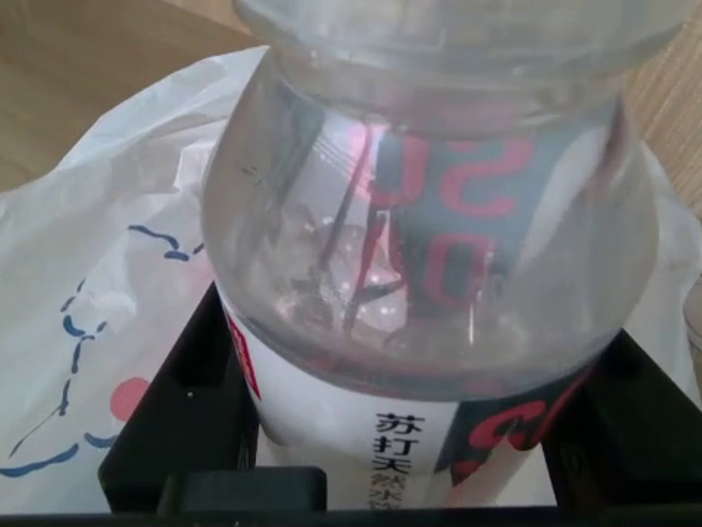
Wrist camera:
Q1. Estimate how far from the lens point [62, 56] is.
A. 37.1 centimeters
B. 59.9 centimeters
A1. A

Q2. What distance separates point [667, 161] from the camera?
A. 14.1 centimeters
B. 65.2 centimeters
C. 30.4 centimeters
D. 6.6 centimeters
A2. C

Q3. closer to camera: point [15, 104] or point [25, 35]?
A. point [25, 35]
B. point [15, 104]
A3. B

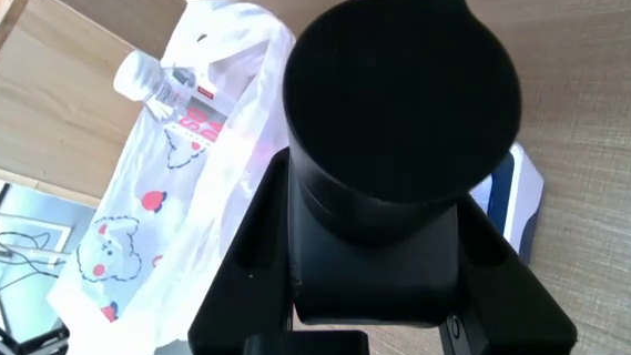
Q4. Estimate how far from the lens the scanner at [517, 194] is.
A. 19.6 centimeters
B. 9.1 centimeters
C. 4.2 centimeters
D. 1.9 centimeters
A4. A

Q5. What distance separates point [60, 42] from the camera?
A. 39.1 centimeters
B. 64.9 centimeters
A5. B

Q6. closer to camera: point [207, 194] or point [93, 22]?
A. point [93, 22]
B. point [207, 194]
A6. B

